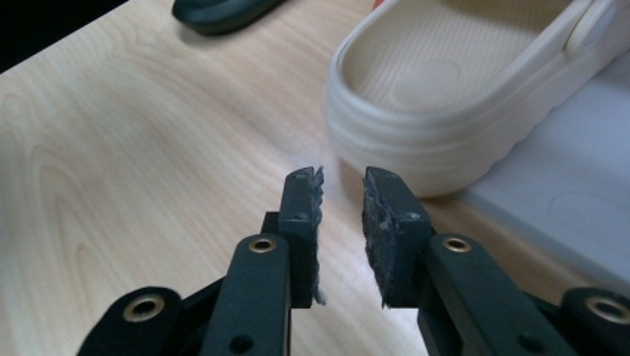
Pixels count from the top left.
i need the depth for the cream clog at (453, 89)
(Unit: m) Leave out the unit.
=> 0.146
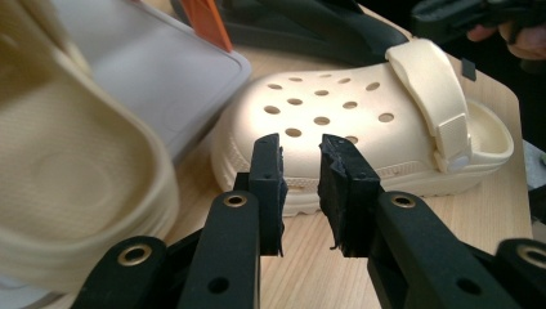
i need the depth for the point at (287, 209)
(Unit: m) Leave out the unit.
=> 0.190
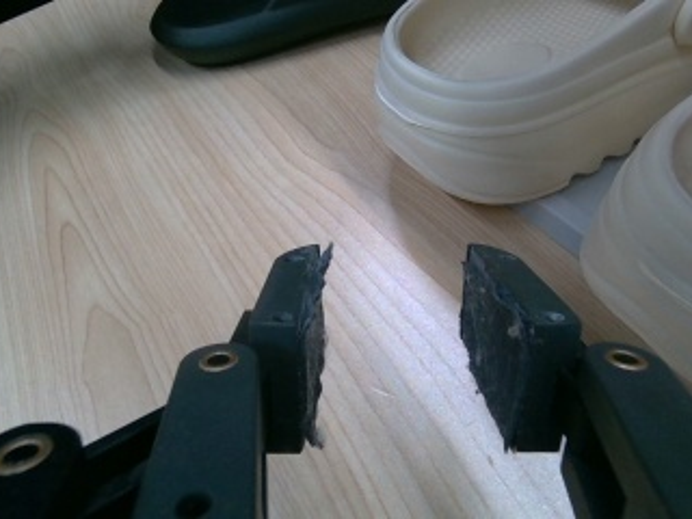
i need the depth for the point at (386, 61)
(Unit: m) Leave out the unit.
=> 0.161
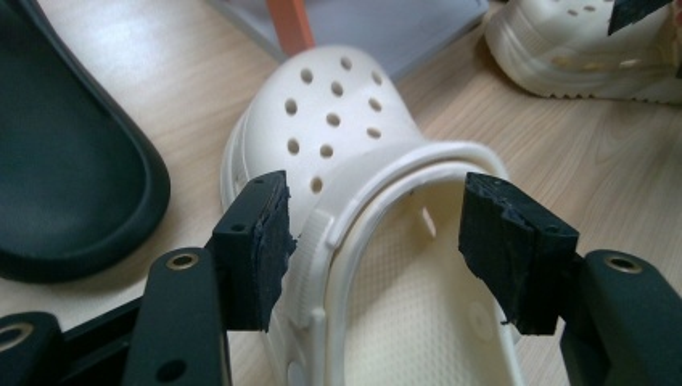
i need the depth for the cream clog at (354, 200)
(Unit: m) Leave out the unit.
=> 0.100
